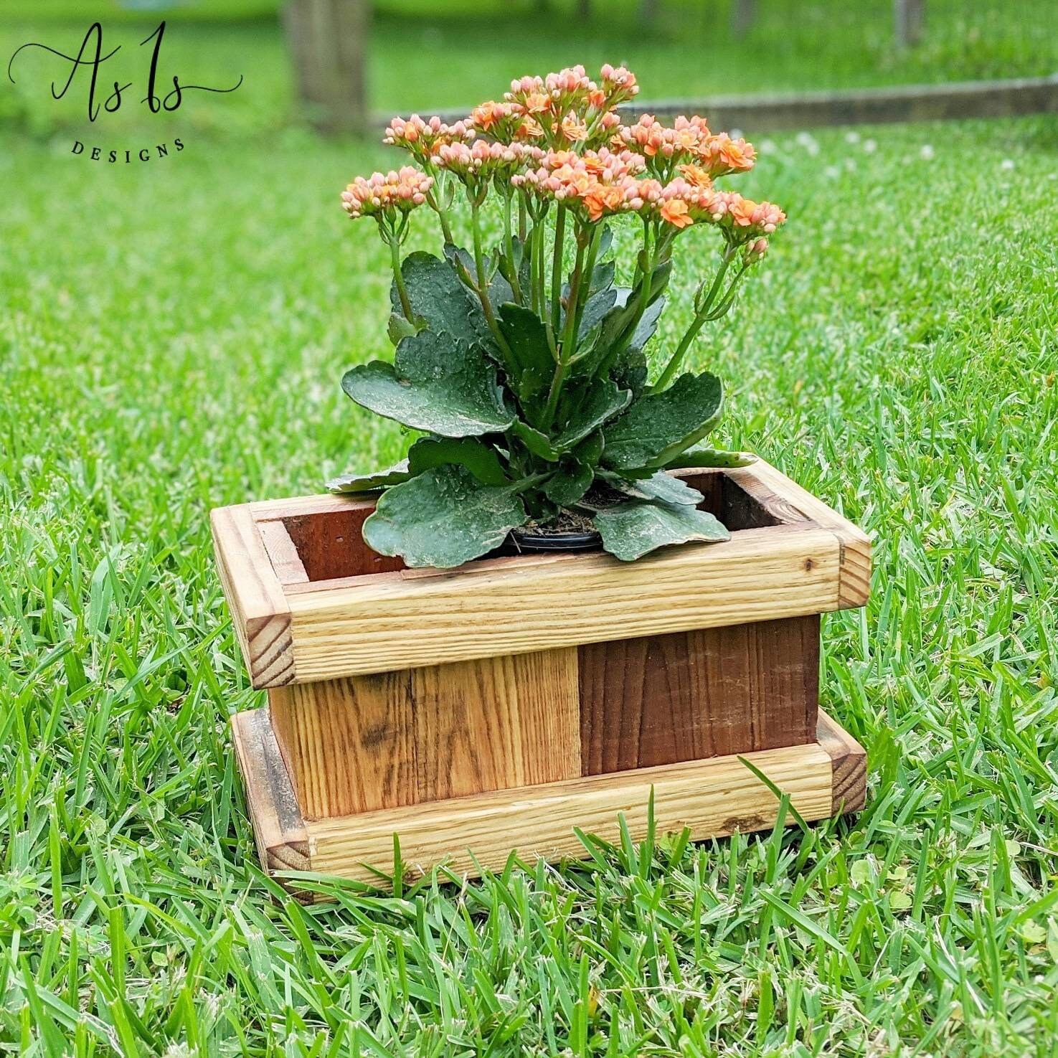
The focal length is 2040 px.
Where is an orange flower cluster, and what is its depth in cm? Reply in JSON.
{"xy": [577, 157], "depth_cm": 96.8}
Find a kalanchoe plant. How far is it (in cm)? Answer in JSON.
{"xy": [550, 324], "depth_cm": 103.2}
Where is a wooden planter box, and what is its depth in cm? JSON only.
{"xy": [534, 683], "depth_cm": 101.9}
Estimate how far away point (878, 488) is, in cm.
130.6
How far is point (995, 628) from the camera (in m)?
1.170
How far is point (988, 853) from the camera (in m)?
1.017
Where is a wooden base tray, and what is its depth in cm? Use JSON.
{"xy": [539, 810], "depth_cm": 103.1}
